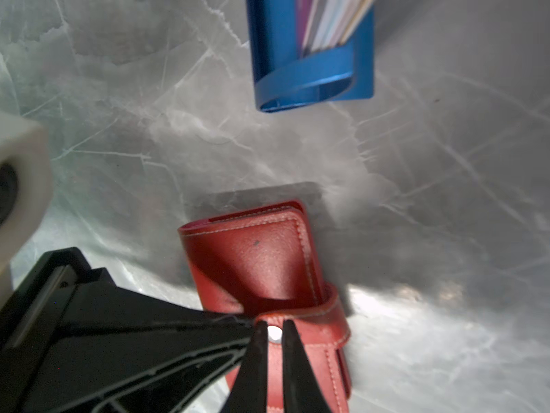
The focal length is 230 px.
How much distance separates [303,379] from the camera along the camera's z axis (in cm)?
6.7

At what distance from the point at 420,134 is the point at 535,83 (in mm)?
31

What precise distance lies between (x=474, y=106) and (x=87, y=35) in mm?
205

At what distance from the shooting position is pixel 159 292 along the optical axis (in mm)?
175

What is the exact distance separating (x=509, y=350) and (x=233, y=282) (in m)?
0.115

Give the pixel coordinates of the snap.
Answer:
[274, 334]

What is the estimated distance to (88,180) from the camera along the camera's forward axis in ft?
0.575

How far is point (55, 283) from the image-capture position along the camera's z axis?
0.348 ft

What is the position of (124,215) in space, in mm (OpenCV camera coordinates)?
(-113, 6, 169)

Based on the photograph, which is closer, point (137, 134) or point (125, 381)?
point (125, 381)

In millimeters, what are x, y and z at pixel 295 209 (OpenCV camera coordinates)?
(9, 1, 100)

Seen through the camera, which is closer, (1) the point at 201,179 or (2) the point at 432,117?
(2) the point at 432,117

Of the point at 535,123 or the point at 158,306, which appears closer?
the point at 535,123

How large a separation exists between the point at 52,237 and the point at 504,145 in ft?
1.114

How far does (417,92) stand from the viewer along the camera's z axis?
0.084 meters

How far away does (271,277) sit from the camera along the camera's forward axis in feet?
0.350

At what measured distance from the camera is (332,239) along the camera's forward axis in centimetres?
11.1

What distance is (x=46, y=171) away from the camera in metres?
0.060

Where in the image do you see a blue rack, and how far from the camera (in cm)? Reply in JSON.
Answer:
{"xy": [313, 72], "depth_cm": 5.3}
